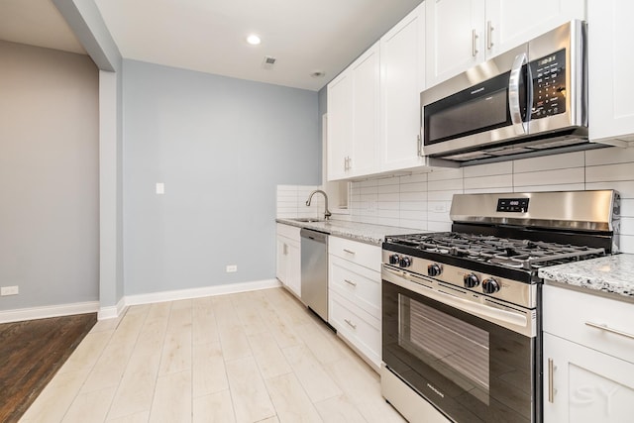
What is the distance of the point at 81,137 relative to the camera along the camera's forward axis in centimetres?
301

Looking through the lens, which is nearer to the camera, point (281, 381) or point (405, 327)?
point (405, 327)

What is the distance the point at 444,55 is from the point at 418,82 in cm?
22

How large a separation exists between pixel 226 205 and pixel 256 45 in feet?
5.77

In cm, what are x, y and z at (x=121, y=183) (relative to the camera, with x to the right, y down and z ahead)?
(-203, -29, 304)

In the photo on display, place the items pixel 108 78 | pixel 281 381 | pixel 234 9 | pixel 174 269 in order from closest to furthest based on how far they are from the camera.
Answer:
pixel 281 381
pixel 234 9
pixel 108 78
pixel 174 269

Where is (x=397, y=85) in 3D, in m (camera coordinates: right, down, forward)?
(0.55, -0.86, 2.01)

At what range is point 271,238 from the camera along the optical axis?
3.75 metres

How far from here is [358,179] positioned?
2914mm

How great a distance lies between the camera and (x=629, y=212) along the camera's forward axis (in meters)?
1.22

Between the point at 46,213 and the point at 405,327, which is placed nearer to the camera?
the point at 405,327

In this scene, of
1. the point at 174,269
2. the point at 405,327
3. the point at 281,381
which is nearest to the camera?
the point at 405,327

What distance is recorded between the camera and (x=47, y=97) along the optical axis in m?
2.91

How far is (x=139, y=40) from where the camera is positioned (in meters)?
2.75

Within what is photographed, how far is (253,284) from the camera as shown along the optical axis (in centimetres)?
363

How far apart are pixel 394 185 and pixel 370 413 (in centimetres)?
171

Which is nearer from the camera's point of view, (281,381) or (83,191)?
(281,381)

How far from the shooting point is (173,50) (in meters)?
2.94

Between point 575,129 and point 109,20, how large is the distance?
10.8 ft

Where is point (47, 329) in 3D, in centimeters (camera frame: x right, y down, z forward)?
(-242, 106, 263)

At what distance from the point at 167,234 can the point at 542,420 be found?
11.0ft

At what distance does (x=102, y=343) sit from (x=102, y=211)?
119cm

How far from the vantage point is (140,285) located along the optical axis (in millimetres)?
3172
